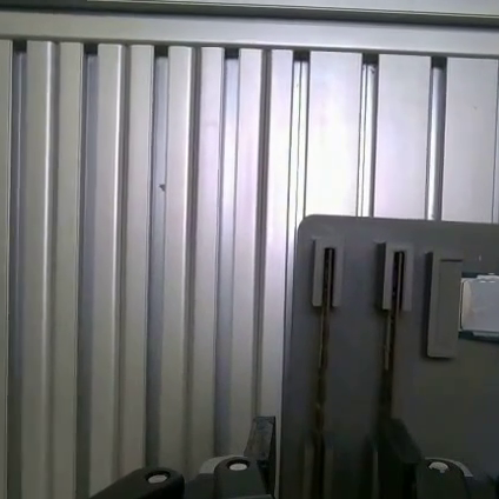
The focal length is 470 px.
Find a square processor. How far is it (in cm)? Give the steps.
Pixel: (491, 308)
Edge pixels: (491, 339), (494, 274)
Span in pixels = sqrt((494 - 491)**2 + (339 - 274)**2) = 65 px
Actual span ~ 3.5 cm
Depth = focal length * actual span / span in pixels = 470 * 3.5 / 65 = 25.3 cm
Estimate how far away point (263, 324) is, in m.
0.266
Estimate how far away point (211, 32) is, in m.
0.261
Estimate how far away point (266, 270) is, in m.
0.265
